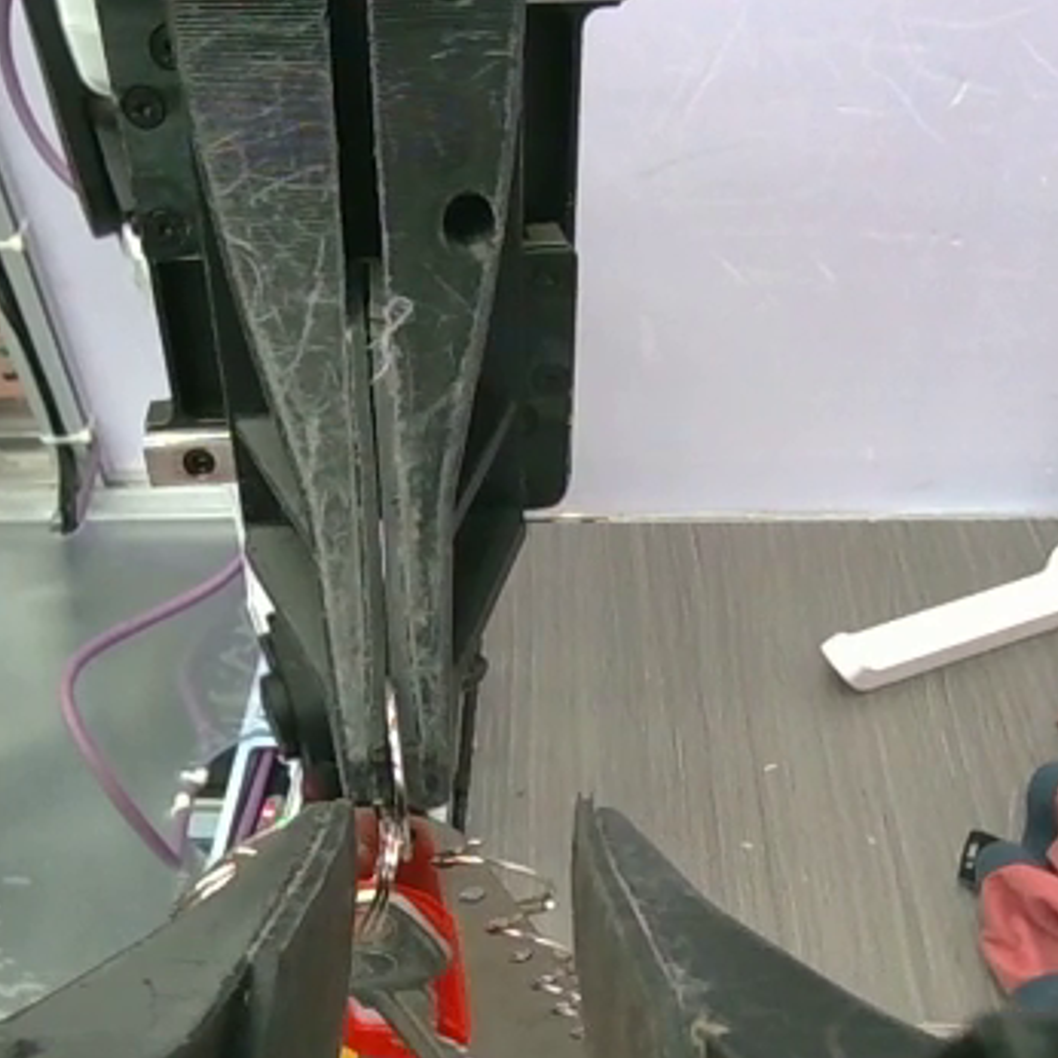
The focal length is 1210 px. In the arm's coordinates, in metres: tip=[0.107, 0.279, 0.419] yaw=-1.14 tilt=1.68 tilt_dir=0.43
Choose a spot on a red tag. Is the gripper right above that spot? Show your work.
Red tag: pixel (457, 1013)
Spot straight below the gripper: (473, 1025)
Offset right in the picture ~ -0.003 m
Offset up in the picture ~ 0.001 m
Picture right, in the arm's axes = (cos(yaw), sin(yaw)) = (cos(-1.14), sin(-1.14)) = (0.418, -0.909)
Picture up, in the arm's axes = (-sin(yaw), cos(yaw)) = (0.909, 0.418)
Move = offset right * picture right + offset up * picture up = -0.003 * (0.418, -0.909) + 0.001 * (0.909, 0.418) = (0.000, 0.003) m
New position = tip + move = (0.107, 0.279) + (0.000, 0.003) = (0.107, 0.282) m
Distance to move = sqrt(0.000**2 + 0.003**2) = 0.003 m
Lined up (within 0.02 m)? 0.003 < 0.02, so yes
